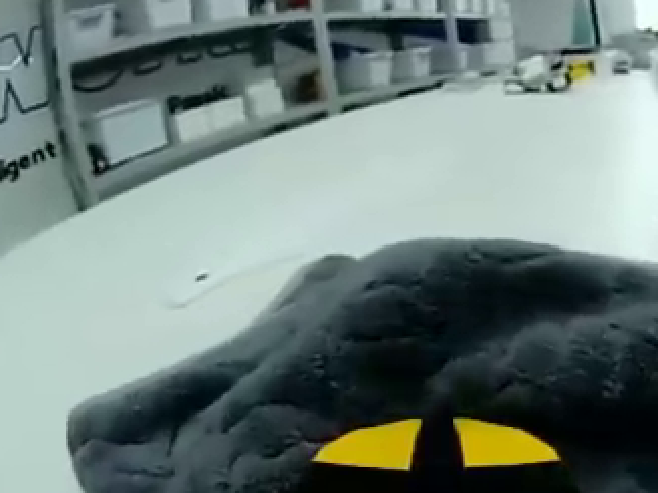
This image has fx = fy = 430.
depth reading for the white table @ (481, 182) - 36.2 cm
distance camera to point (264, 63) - 280.6 cm
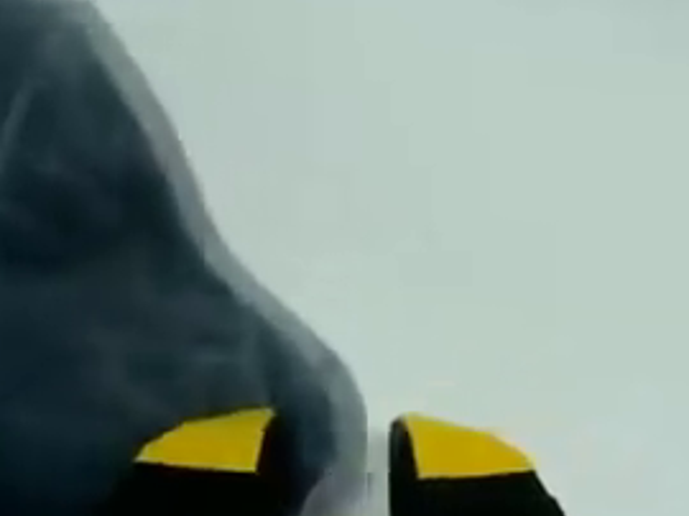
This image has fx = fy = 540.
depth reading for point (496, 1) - 28.1 cm
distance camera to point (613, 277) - 17.9 cm
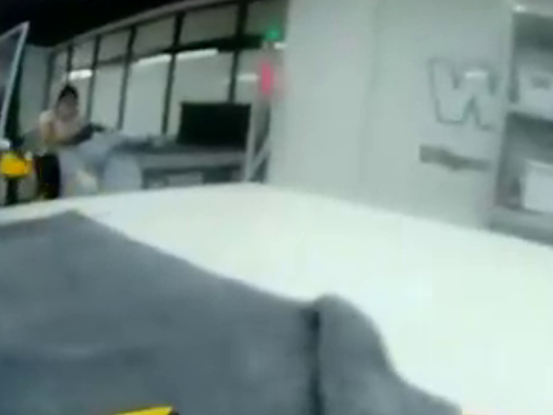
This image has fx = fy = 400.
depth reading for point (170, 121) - 452.5 cm
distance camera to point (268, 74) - 283.2 cm
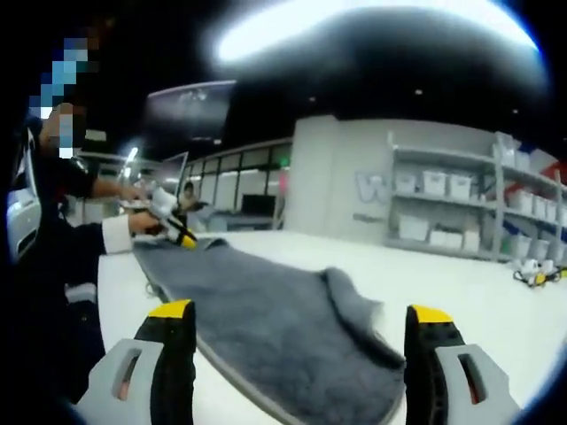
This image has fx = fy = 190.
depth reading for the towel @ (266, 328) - 21.0 cm
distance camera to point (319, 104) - 263.3 cm
